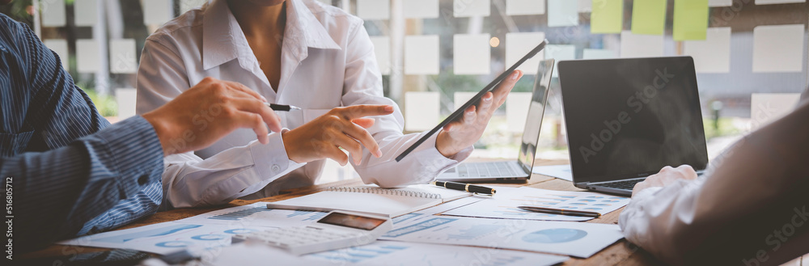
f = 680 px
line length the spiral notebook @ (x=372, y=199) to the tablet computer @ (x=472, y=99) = 8 inches
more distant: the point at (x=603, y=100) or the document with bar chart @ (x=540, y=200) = the point at (x=603, y=100)
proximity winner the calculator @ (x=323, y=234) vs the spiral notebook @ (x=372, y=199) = the calculator
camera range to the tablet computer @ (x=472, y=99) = 37 inches
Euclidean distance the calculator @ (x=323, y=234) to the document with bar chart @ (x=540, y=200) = 15 inches
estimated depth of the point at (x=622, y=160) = 46 inches
